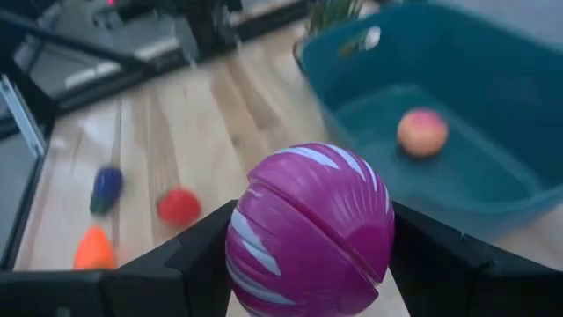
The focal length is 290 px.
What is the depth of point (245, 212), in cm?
7.3
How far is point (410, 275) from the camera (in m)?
0.083
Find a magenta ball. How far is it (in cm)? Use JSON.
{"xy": [310, 231], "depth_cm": 6.6}
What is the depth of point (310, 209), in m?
0.067
